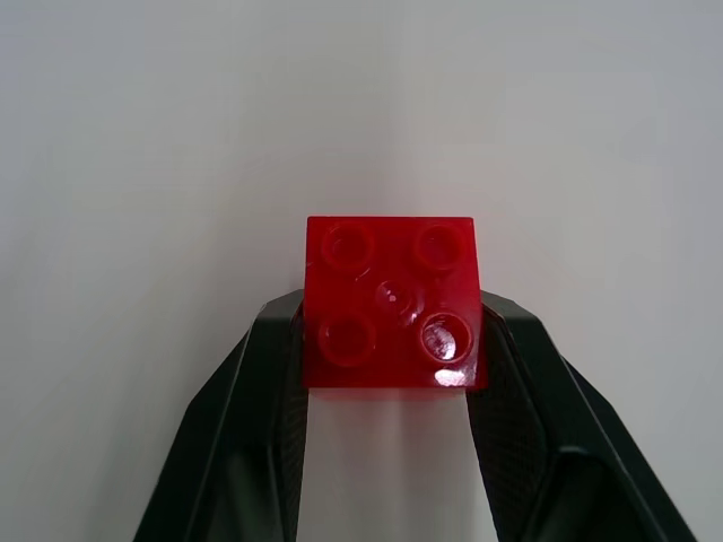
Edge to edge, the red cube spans 3.1 cm.
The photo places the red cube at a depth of 7.8 cm.
